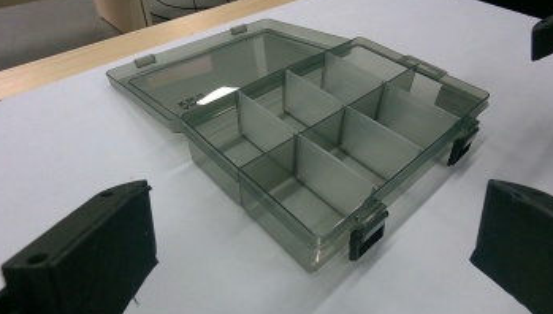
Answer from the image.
Work out how far the surface at (75, 124) is from the camera's viewpoint. In centimetres, please.
=> 28.7
what is distance of the surface at (236, 310) to the camera
In centimetres, please.
=> 18.0
Estimate the distance that separates the surface at (395, 99) and the surface at (547, 254). In centimetres, please.
=> 21.5
What's the depth to the surface at (395, 99)? In centimetres, please.
=> 26.5
The surface at (328, 279) further away than the surface at (472, 97)?
=> No.
Distance of the surface at (547, 254) from the lens? In centimetres, please.
=> 6.3
What's the camera's distance to the surface at (530, 162)? In centimetres, please.
=> 26.8
